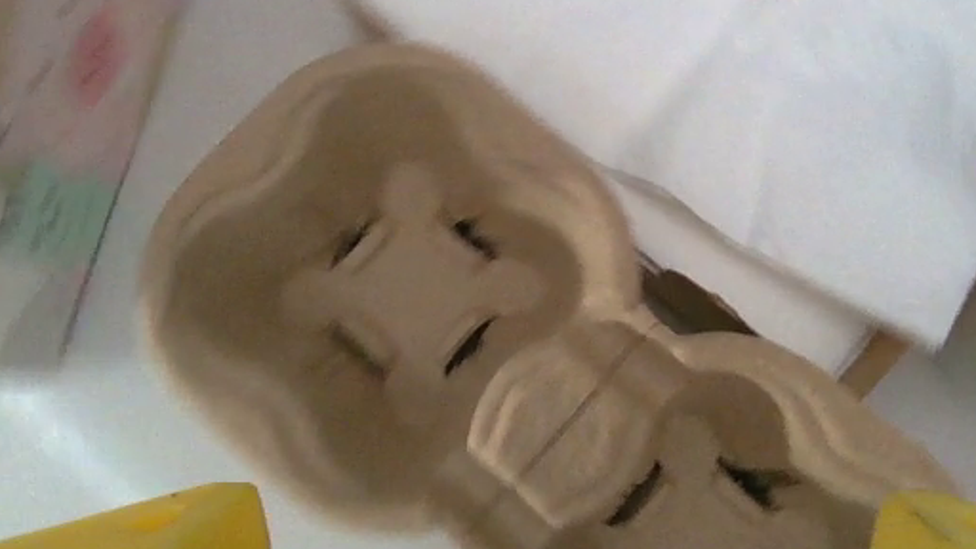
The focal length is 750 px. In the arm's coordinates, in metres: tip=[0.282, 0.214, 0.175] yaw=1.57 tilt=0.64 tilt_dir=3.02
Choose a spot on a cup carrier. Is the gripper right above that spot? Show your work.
Cup carrier: at (525, 426)
Going straight down, the gripper lands at: (538, 457)
Offset right in the picture: about -0.003 m
Offset up in the picture: about 0.007 m
Picture right, in the arm's axes = (cos(yaw), sin(yaw)) = (cos(1.57), sin(1.57)) = (0.001, 1.000)
Picture up, in the arm's axes = (-sin(yaw), cos(yaw)) = (-1.000, 0.001)
Move = offset right * picture right + offset up * picture up = -0.003 * (0.001, 1.000) + 0.007 * (-1.000, 0.001) = (-0.007, -0.003) m
Target = tip + move = (0.282, 0.214) + (-0.007, -0.003) = (0.275, 0.211) m
Length of the move = sqrt((-0.007)^2 + (-0.003)^2) = 0.008 m
Lined up (within 0.02 m)? 0.008 < 0.02, so yes
